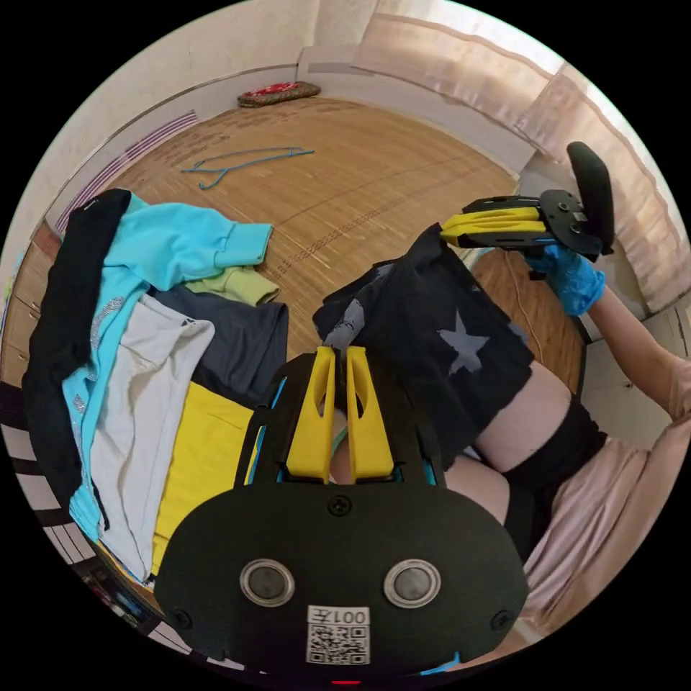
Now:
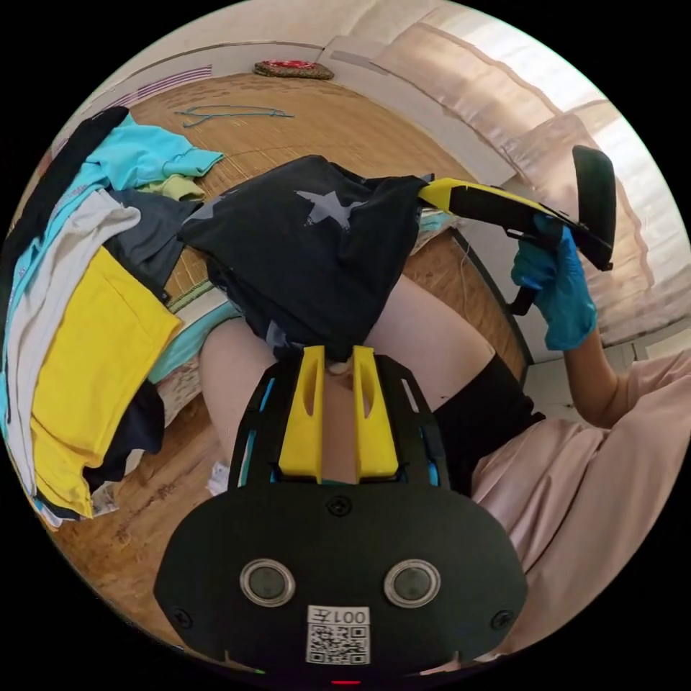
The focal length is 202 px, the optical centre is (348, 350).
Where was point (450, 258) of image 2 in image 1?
[494, 251]
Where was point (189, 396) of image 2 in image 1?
hidden
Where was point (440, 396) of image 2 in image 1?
[530, 449]
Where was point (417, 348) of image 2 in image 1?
[515, 414]
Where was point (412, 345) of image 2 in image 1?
[511, 413]
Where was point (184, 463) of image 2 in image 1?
hidden
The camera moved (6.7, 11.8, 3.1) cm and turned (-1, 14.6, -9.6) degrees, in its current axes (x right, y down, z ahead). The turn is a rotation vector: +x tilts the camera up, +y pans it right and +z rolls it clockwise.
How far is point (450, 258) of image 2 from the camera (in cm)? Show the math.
Same point in image 1: (494, 251)
Lens distortion: too large to triangulate
Depth ≈ 126.5 cm
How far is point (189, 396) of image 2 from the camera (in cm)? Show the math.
Same point in image 1: hidden, so can't triangulate
Depth ≈ 35.7 cm
